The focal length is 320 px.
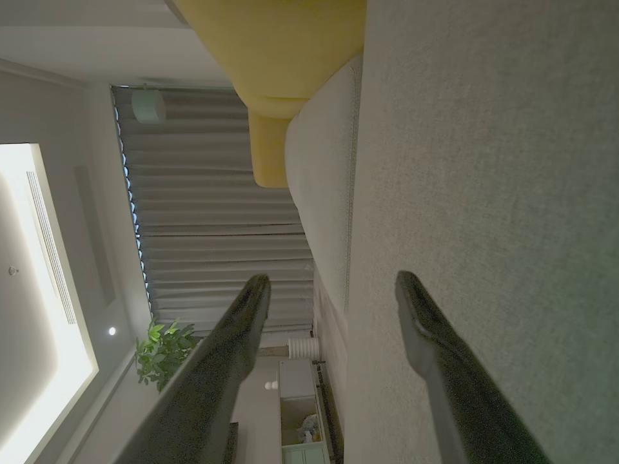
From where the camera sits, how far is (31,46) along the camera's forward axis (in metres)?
1.89

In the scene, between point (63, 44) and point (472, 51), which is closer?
point (472, 51)

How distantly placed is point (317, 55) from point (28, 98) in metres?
2.98

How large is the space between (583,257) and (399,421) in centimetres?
18.8

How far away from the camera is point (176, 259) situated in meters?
3.87

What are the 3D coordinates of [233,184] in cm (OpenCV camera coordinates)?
(-85.4, -52.7, 369.3)

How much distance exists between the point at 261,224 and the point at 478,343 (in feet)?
12.34

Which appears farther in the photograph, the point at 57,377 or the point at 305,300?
the point at 305,300

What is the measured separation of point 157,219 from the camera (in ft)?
12.25

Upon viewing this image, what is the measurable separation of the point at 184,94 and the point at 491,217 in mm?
3809

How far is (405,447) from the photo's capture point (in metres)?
0.22

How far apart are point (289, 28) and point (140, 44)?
1722mm

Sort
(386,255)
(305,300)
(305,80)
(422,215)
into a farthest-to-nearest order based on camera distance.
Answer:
(305,300) → (305,80) → (386,255) → (422,215)

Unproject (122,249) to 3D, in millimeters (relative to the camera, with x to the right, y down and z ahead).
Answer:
(-2139, 201, 3745)

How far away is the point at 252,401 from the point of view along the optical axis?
10.127 ft

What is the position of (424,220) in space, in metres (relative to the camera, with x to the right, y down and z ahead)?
(0.070, -0.007, 0.189)

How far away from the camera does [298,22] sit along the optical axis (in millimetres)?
552

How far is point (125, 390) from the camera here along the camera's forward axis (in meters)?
3.29

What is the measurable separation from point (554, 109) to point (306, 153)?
951 millimetres

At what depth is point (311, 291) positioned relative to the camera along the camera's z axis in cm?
412.1

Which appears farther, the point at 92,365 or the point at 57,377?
the point at 92,365

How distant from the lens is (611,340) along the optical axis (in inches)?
3.40

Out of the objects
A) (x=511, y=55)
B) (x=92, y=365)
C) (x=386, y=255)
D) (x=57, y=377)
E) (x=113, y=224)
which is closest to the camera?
(x=511, y=55)
